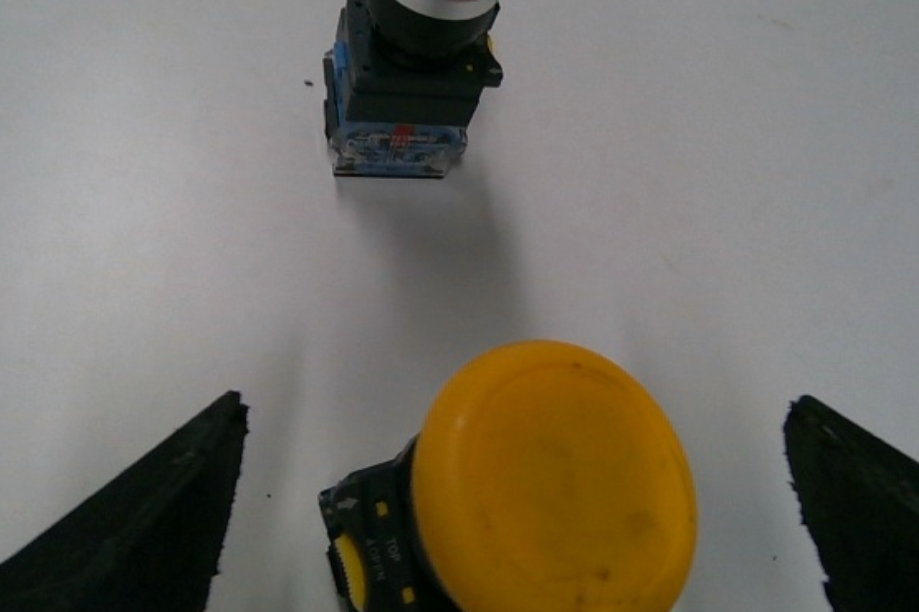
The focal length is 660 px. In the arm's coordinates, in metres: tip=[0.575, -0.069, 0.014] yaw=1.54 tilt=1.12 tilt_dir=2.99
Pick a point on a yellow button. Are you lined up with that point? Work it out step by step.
Yellow button: at (556, 505)
Spot straight below the gripper: (501, 414)
Offset right in the picture: about 0.001 m
Offset up in the picture: about -0.018 m
Picture right, in the arm's axes = (cos(yaw), sin(yaw)) = (cos(1.54), sin(1.54)) = (0.031, 1.000)
Picture up, in the arm's axes = (-sin(yaw), cos(yaw)) = (-1.000, 0.031)
Move = offset right * picture right + offset up * picture up = 0.001 * (0.031, 1.000) + (-0.018) * (-1.000, 0.031) = (0.018, 0.000) m
Goal = tip + move = (0.575, -0.069) + (0.018, 0.000) = (0.593, -0.069) m
Length of the move = sqrt(0.018^2 + 0.000^2) = 0.018 m
Lined up (within 0.02 m)? 0.018 < 0.02, so yes
